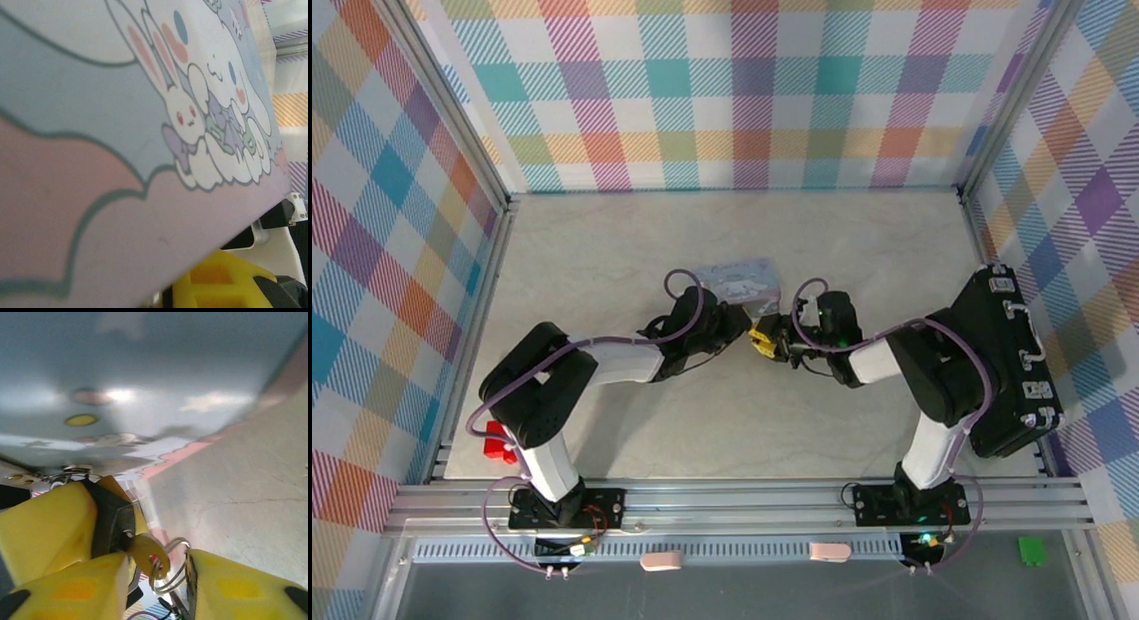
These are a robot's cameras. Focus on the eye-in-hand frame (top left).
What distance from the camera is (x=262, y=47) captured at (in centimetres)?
52.0

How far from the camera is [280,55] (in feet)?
2.209

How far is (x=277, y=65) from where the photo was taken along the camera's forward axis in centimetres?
69.6

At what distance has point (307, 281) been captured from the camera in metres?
0.401

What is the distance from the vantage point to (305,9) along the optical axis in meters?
0.530

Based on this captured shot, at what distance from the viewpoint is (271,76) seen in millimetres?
605

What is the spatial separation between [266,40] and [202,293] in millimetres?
599

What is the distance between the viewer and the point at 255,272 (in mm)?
64

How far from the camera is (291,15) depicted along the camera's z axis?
1.798 feet

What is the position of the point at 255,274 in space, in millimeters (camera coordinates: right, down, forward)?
(26, 31, 64)

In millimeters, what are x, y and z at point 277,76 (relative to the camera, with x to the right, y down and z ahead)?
(338, -214, 690)

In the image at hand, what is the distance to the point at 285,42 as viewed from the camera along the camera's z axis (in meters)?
0.639

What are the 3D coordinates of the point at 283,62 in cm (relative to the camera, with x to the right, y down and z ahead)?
(34.6, -24.7, 67.5)
